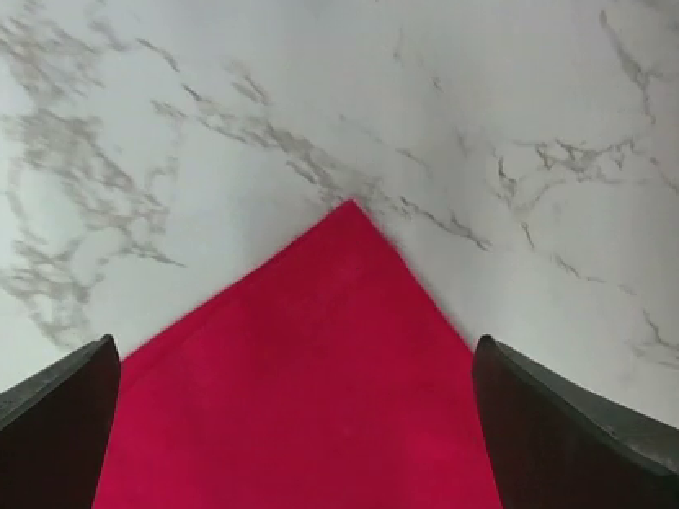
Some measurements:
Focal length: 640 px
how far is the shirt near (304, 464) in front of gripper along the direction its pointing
0.8cm along the approach axis.
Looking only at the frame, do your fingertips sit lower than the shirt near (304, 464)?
No.
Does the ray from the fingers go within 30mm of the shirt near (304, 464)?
no
